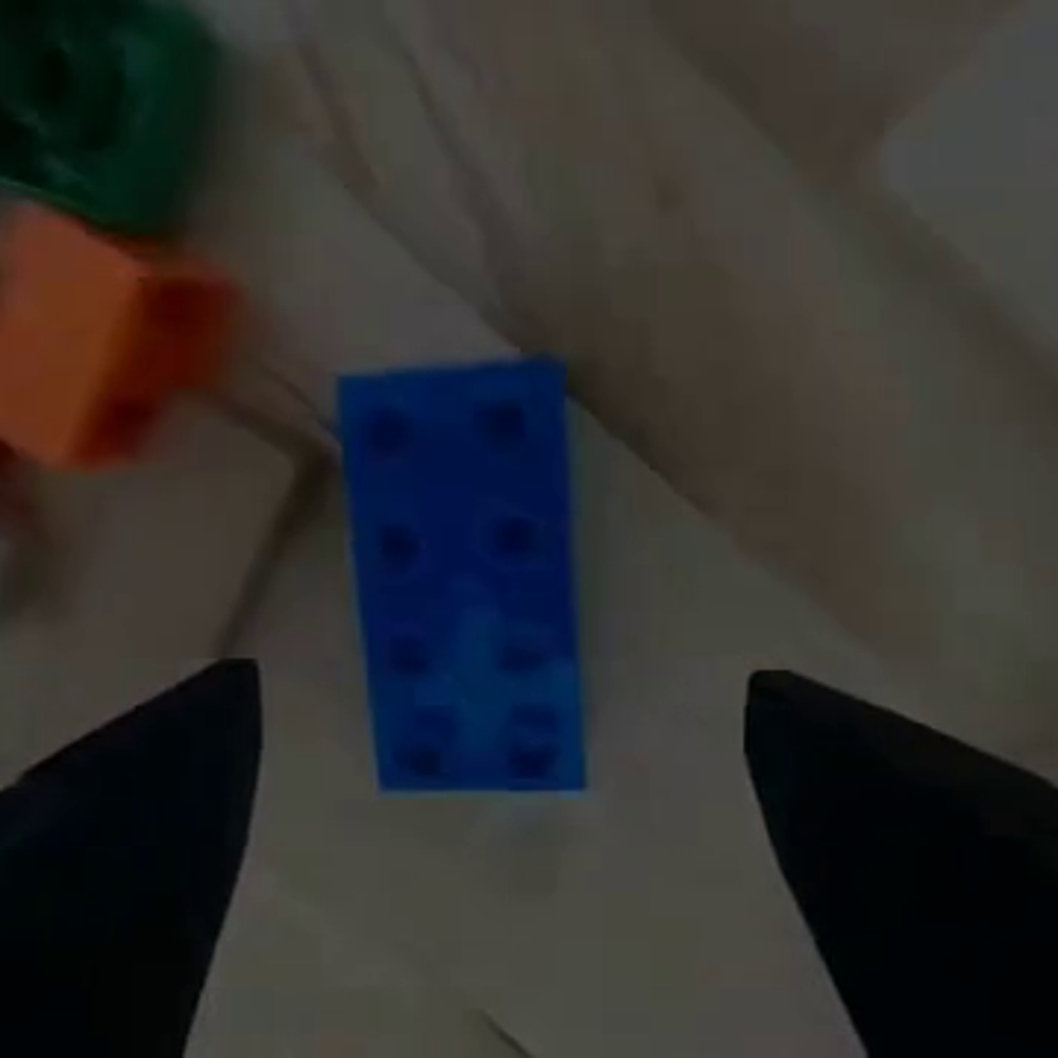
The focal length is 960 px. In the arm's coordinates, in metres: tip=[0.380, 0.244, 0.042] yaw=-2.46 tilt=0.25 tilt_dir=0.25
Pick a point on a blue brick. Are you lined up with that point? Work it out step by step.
Blue brick: at (462, 574)
Where the gripper would land: (548, 603)
Gap right in the image ≈ -0.012 m
Gap up in the image ≈ 0.004 m
Image right, in the arm's axes = (cos(yaw), sin(yaw)) = (cos(-2.46), sin(-2.46)) = (-0.777, -0.630)
Image up, in the arm's axes = (-sin(yaw), cos(yaw)) = (0.630, -0.777)
Move = gap right · image right + gap up · image up = -0.012 · (-0.777, -0.630) + 0.004 · (0.630, -0.777) = (0.012, 0.004) m
Goal = tip + move = (0.380, 0.244) + (0.012, 0.004) = (0.392, 0.248) m
Length of the move = √(0.012² + 0.004²) = 0.013 m
Lined up (within 0.02 m)? 0.013 < 0.02, so yes
